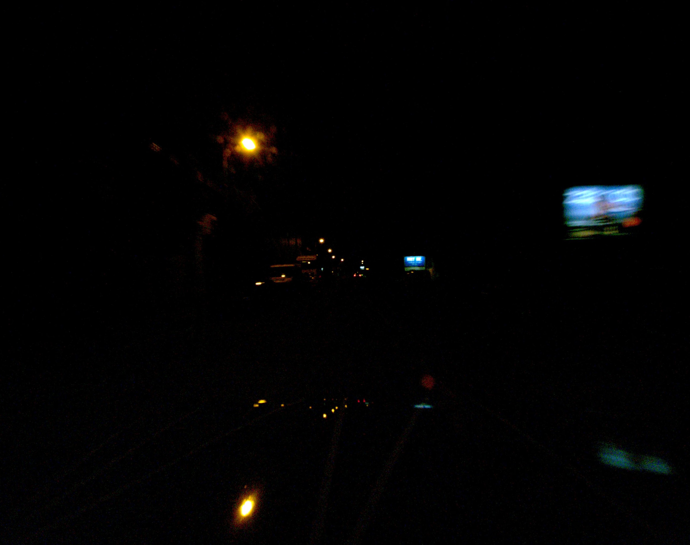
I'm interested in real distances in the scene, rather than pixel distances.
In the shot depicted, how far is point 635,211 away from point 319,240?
50.8 metres

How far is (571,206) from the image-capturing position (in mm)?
11391

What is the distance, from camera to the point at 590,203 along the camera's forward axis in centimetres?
1143

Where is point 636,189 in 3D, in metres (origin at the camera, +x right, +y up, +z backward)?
(13.61, 4.03, -11.38)

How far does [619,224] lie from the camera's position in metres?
11.4

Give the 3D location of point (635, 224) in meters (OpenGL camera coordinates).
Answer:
(13.68, 2.38, -11.46)

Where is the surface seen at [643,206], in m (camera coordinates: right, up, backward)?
(13.91, 3.20, -11.36)

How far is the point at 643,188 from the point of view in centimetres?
1133

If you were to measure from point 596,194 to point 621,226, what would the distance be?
6.43ft

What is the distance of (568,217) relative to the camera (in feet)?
37.4

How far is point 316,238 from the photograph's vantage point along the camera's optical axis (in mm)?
57690

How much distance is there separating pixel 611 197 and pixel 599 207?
0.76 metres

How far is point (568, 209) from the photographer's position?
11416 millimetres

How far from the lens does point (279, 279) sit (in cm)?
1553

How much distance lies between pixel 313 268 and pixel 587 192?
68.6 ft

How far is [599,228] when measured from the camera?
1145 cm
